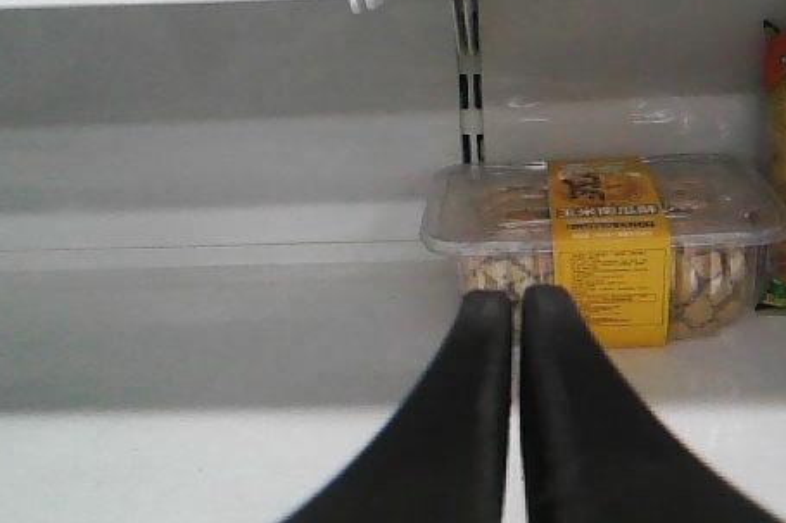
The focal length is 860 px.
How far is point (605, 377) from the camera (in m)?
0.09
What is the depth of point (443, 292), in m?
0.66
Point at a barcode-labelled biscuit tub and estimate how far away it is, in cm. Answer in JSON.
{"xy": [486, 218], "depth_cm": 57.4}
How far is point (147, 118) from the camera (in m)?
0.69
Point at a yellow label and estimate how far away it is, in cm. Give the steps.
Pixel: (612, 256)
Edge pixels: (553, 256), (668, 248)
Apparent size = sqrt((668 - 553)**2 + (256 - 248)**2) = 115 px
Actual size ~ 7.1 cm
Depth = focal length * actual size / apparent size = 860 * 7.1 / 115 = 53.1 cm
